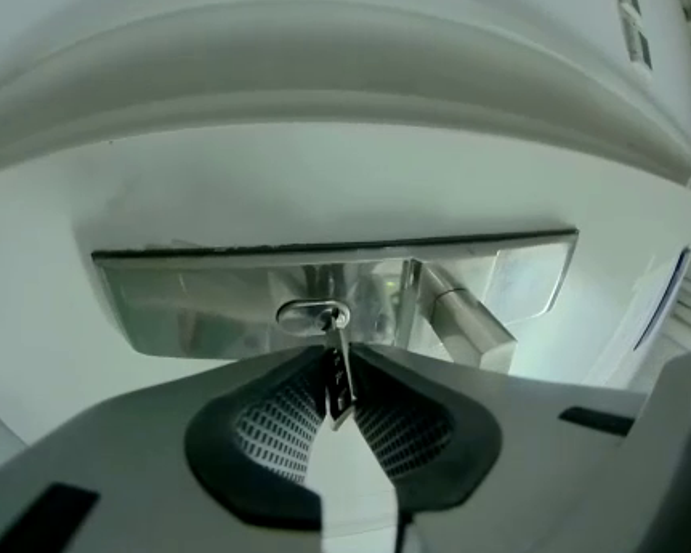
From where the picture was taken, the door at pixel (300, 172) is about 3.9 in away.
In camera coordinates, the key at pixel (335, 380) has a depth of 4.4 in.
distance from the door at pixel (300, 172) to the key at pixel (335, 380) is roughly 3.8 in
Going straight from the lock cylinder at pixel (315, 316) to point (539, 156) covers 6.7 in.
From the viewpoint of this photo, point (260, 276) is 4.6 in away.
